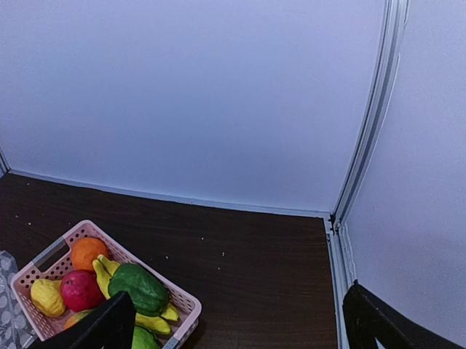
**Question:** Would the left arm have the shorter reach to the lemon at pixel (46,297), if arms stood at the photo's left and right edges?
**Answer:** Yes.

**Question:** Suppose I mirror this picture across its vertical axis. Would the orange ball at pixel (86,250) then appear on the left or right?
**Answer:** Right.

